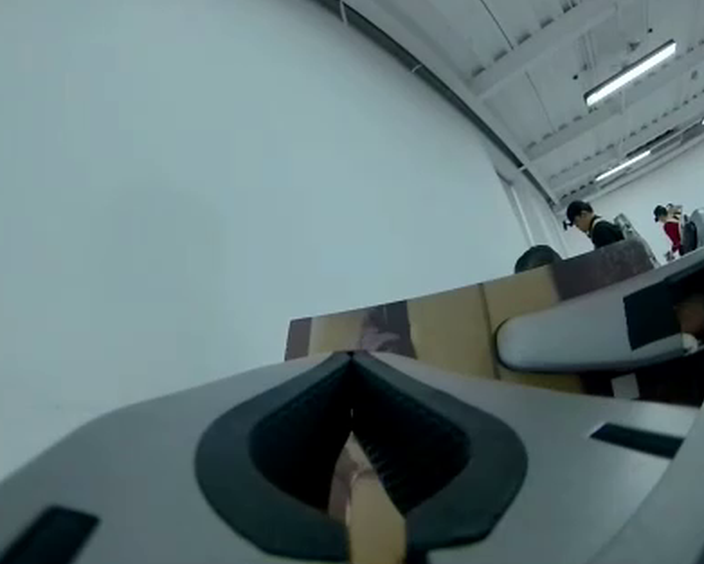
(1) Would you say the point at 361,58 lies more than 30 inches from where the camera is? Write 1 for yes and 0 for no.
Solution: 1
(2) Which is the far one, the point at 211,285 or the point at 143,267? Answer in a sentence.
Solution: Out of the point at 211,285 and the point at 143,267, the one further from the camera is the point at 211,285.
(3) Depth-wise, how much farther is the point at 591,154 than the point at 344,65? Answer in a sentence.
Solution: The depth of the point at 591,154 exceeds that of the point at 344,65 by 93.8 inches.
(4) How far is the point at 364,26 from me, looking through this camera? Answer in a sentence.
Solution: As far as I can tell, the point at 364,26 is 44.5 inches from the camera.
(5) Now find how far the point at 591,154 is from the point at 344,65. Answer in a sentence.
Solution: As the crow flies, the point at 344,65 to the point at 591,154 is 189.2 inches.
